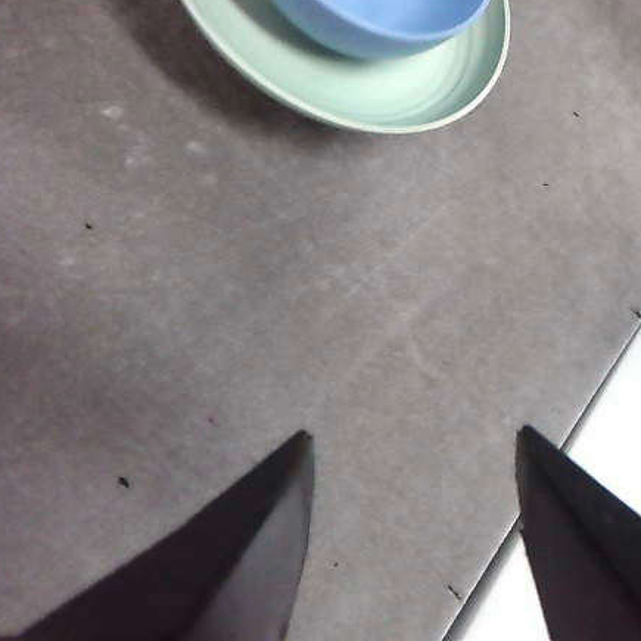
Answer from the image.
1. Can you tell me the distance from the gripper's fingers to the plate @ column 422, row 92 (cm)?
around 35.3 cm
